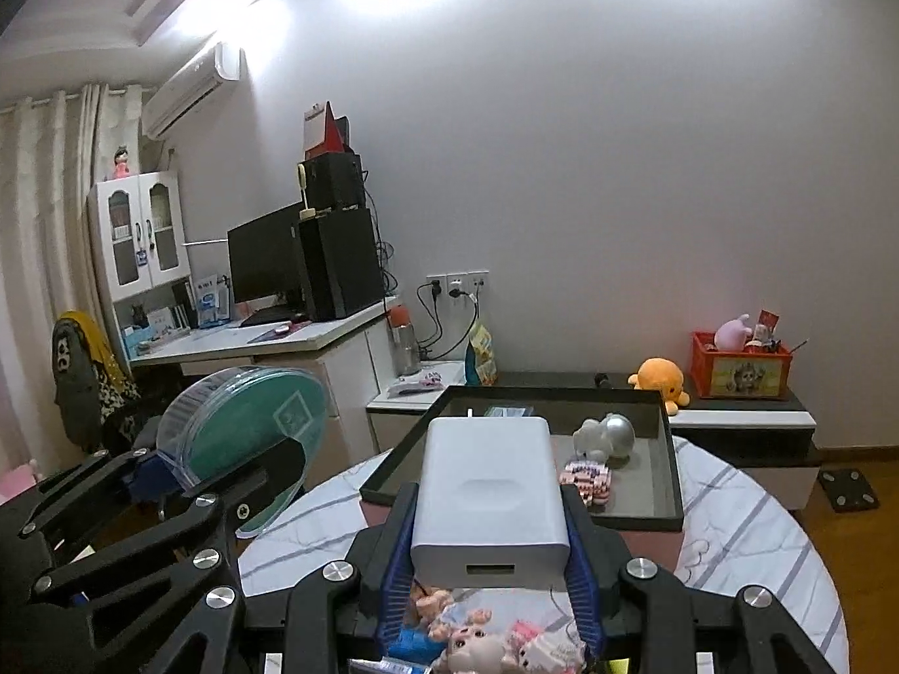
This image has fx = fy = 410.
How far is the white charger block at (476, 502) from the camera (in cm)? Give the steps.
True size ≈ 3.8 cm
Endpoints: (417, 502), (561, 502)
Size in pixels = 561 − 417 = 144 px
Distance from the camera = focal length × true size / size in pixels = 410 × 3.8 / 144 = 10.8 cm
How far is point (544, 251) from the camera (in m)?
1.321
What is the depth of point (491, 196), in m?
1.286
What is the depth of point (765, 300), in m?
1.149
